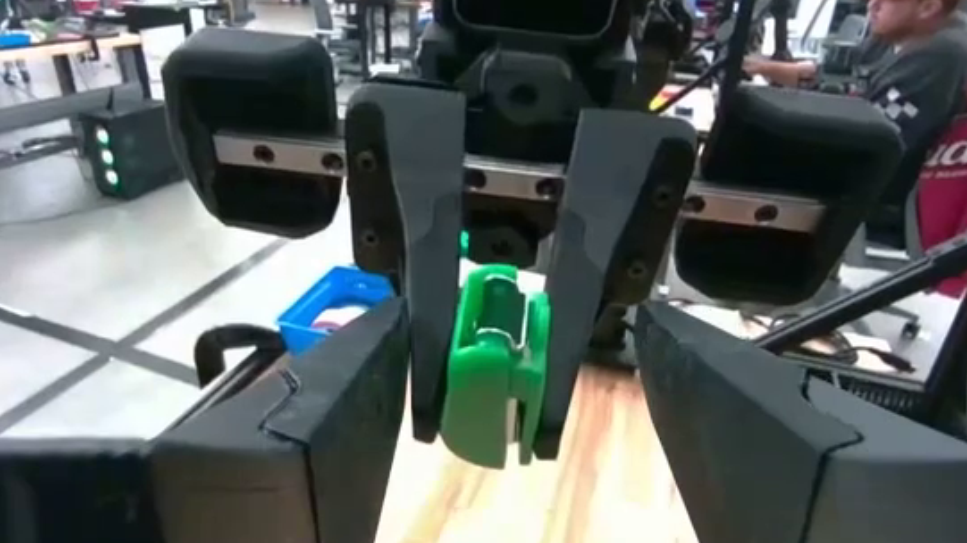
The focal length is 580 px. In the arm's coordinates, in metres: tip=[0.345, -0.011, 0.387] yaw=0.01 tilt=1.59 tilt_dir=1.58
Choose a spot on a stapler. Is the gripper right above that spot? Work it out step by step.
Stapler: pixel (492, 363)
Going straight down, the gripper lands at: (526, 337)
Error right in the picture ≈ -0.007 m
Error up in the picture ≈ -0.015 m
Picture right, in the arm's axes = (cos(yaw), sin(yaw)) = (cos(0.01), sin(0.01)) = (1.000, 0.010)
Picture up, in the arm's axes = (-sin(yaw), cos(yaw)) = (-0.010, 1.000)
Move = error right * picture right + error up * picture up = -0.007 * (1.000, 0.010) + (-0.015) * (-0.010, 1.000) = (-0.007, -0.015) m
Goal = tip + move = (0.345, -0.011) + (-0.007, -0.015) = (0.338, -0.026) m
Length of the move = sqrt((-0.007)^2 + (-0.015)^2) = 0.017 m
Lined up (within 0.02 m)? 0.017 < 0.02, so yes
